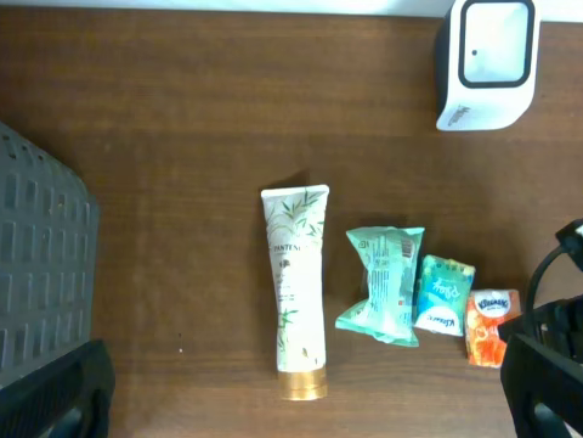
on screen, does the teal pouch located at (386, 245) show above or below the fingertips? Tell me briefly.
In the image, the teal pouch located at (386, 245) is above the fingertips.
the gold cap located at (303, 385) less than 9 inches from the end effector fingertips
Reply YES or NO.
NO
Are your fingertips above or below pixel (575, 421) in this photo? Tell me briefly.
The fingertips appear above pixel (575, 421) in the photo.
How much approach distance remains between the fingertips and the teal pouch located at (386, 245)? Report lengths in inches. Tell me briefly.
10.9 inches in the pointing direction.
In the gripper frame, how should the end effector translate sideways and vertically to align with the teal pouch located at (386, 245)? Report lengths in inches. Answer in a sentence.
Shift 3.0 inches to the right and 5.0 inches down.
